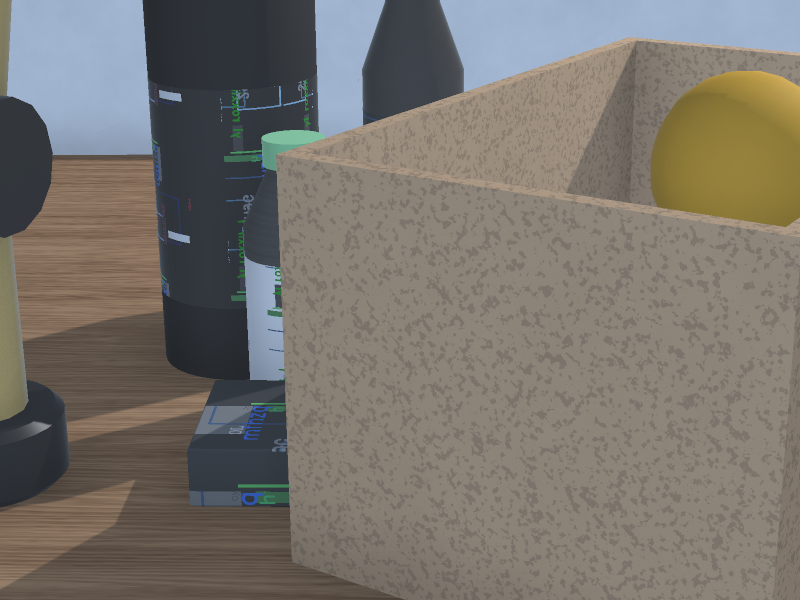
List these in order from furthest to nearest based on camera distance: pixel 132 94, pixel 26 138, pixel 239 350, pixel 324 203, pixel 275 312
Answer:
pixel 132 94 > pixel 239 350 > pixel 275 312 > pixel 26 138 > pixel 324 203

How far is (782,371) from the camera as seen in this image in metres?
0.47

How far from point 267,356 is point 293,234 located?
175 mm

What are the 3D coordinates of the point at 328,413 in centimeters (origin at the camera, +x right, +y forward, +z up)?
(-2.7, 57.9, -4.4)

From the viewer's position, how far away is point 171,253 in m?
0.79

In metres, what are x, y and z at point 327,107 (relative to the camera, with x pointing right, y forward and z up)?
(-0.061, 1.266, 0.162)

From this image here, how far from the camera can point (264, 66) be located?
2.451 ft

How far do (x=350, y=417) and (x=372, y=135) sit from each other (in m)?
0.11

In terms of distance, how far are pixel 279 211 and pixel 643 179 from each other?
297mm

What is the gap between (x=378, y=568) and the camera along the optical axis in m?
0.59

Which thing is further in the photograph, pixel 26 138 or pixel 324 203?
pixel 26 138

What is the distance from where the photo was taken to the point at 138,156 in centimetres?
126.6

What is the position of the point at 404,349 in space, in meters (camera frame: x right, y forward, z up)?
(0.002, 0.549, -0.018)

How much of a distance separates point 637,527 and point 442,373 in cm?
8.8

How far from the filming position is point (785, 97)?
63.8 centimetres

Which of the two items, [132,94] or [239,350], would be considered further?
[132,94]

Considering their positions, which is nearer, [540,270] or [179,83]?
[540,270]

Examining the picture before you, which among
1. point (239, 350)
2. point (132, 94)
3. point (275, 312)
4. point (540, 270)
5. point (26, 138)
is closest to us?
point (540, 270)

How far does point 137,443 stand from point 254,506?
9.2 centimetres

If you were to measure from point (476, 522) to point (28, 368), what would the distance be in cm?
35.2

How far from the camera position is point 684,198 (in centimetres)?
64.5

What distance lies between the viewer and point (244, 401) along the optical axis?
2.296ft

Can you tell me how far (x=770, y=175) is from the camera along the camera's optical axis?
2.059 ft
